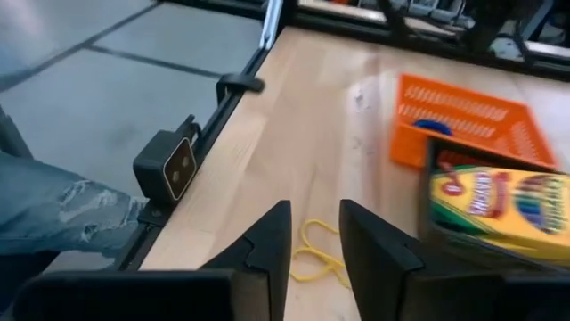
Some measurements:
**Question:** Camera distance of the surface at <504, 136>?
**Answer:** about 34.4 centimetres

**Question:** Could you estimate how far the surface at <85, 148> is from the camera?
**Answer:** about 122.7 centimetres

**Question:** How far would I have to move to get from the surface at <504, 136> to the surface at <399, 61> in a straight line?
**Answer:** about 23.1 centimetres

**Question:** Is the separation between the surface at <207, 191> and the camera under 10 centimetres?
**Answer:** nope

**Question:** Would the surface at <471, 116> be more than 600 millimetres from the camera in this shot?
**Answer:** nope

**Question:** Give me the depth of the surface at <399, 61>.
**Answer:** about 51.0 centimetres

